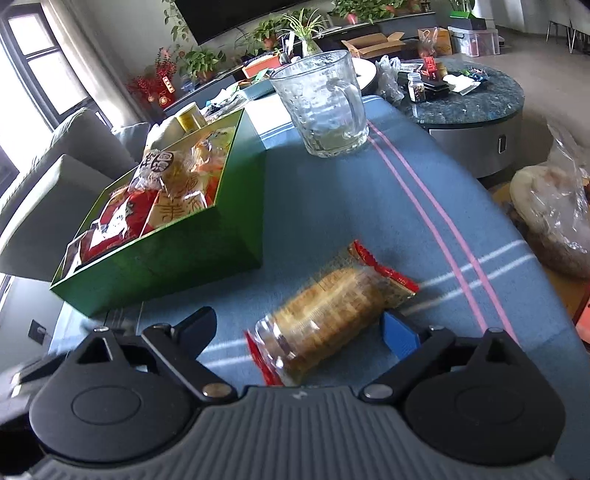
Input: is the spot at (404, 448) nearer to camera compared to the green box at (166, 273)
Output: Yes
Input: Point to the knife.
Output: Not in the image
Input: Estimate, in the real 3D scene, the distance from the spot at (439, 177) to the spot at (419, 359). Measure in cm. Digits only.
Output: 18.3
